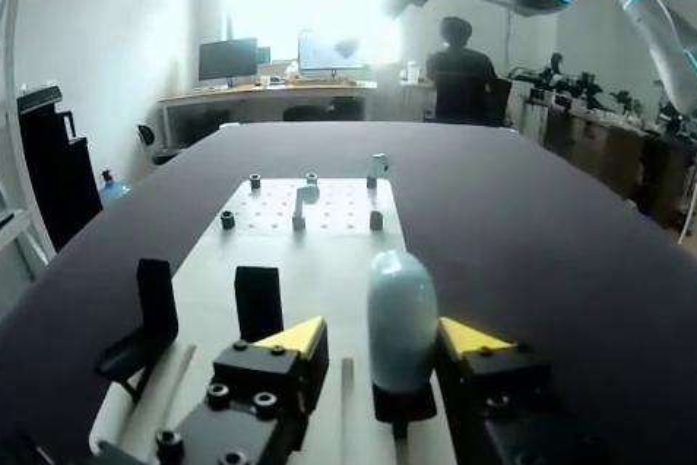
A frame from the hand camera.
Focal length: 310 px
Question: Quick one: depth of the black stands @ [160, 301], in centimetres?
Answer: Relative to the camera, the black stands @ [160, 301] sits at a depth of 11.9 centimetres.

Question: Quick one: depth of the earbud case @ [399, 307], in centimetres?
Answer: Relative to the camera, the earbud case @ [399, 307] sits at a depth of 9.1 centimetres.

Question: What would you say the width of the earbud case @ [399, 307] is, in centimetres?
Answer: The physical width of the earbud case @ [399, 307] comes out to 2.2 centimetres.

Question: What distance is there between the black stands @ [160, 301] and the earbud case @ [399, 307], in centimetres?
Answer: The straight-line distance between the black stands @ [160, 301] and the earbud case @ [399, 307] is 12.1 centimetres.

